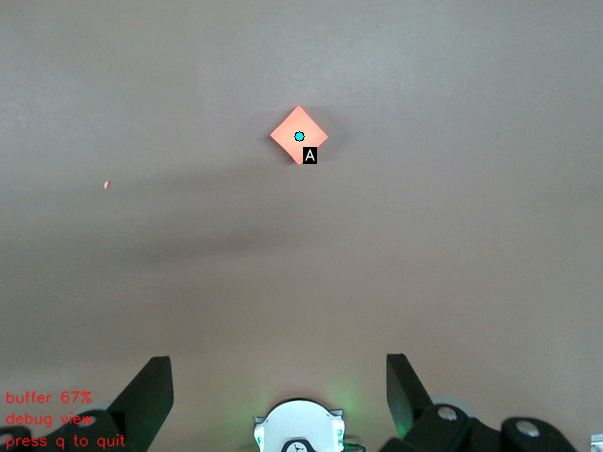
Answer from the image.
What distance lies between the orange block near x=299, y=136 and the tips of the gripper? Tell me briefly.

The orange block near x=299, y=136 sits 0.416 meters from the gripper's fingertips.

